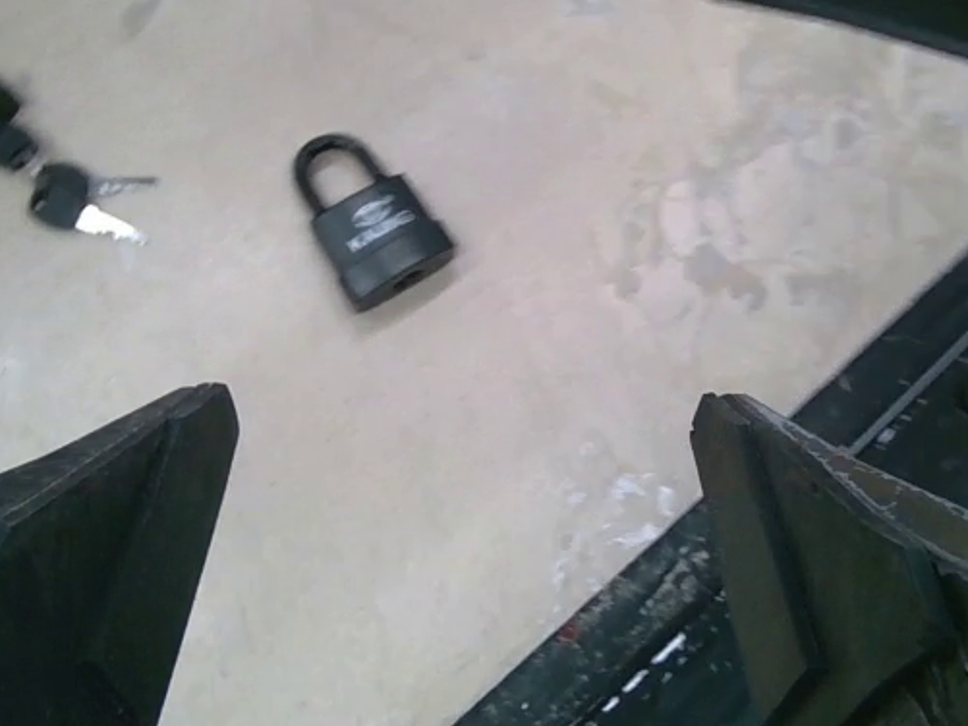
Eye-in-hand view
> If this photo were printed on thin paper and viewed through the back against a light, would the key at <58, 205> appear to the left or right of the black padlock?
Right
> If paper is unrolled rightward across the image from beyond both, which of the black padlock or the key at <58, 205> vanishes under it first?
The key
